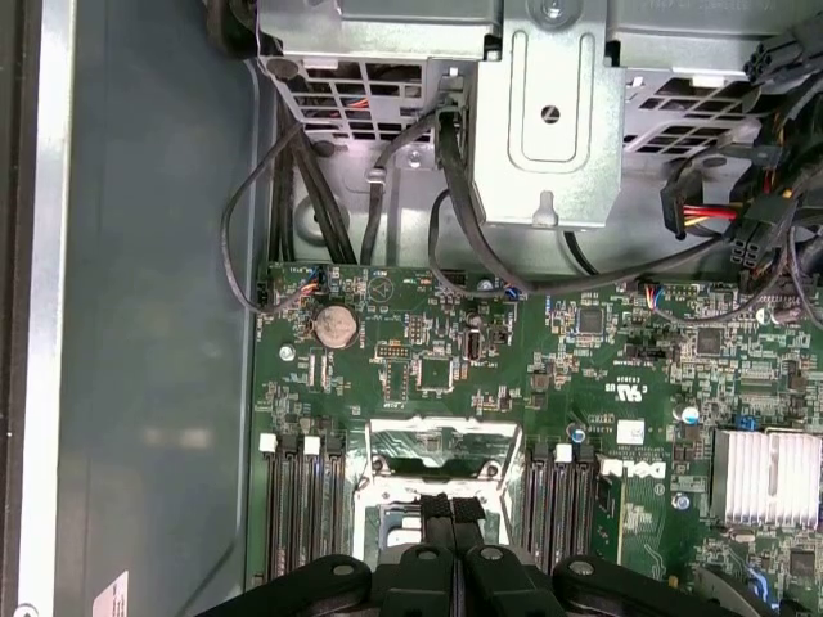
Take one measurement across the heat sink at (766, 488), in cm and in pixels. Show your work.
Real size ≈ 4.3 cm
Opposite edges: (765, 524), (769, 434)
Size in the image = √((769 − 765)² + (524 − 434)²) = 90 px
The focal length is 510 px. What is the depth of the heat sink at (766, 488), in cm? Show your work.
Depth = focal length × real size / size in the image = 510 × 4.3 / 90 = 24.4 cm
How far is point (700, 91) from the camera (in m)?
0.182
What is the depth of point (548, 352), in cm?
24.6
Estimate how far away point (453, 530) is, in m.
0.127
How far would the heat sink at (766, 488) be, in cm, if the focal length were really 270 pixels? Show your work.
Depth = focal length × real size / size in the image = 270 × 4.3 / 90 = 12.9 cm
